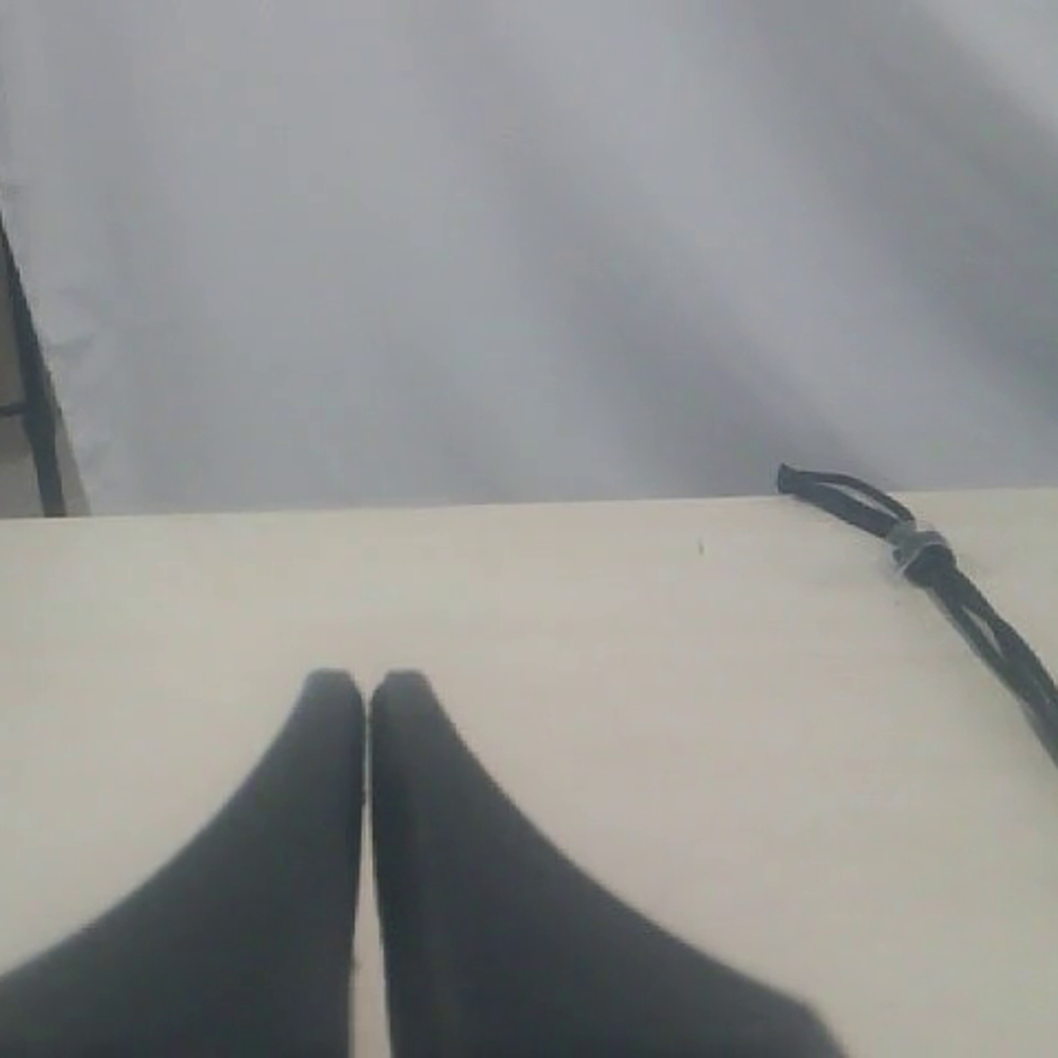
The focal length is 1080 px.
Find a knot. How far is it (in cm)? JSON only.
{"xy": [924, 556], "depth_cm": 59.4}
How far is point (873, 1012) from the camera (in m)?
0.343
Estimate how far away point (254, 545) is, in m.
0.679
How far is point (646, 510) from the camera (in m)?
0.710
